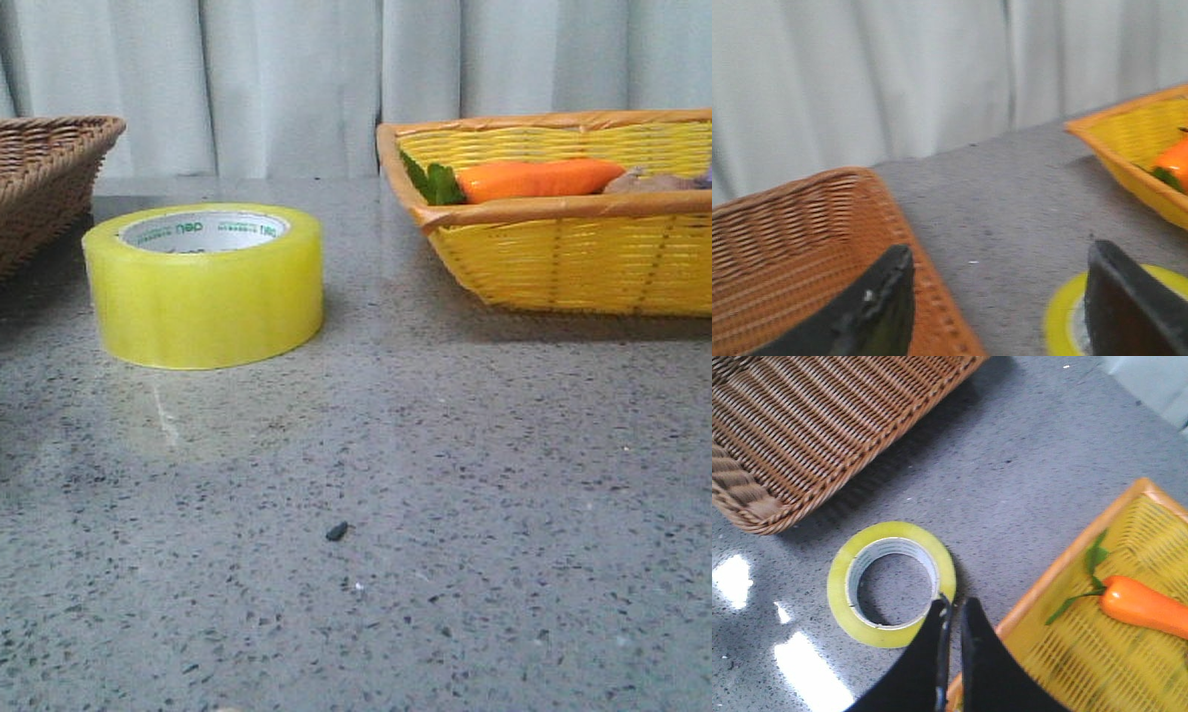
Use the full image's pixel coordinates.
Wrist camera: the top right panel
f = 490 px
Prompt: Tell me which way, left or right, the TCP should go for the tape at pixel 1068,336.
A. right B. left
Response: A. right

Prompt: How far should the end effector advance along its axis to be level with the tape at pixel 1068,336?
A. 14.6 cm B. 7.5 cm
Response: A. 14.6 cm

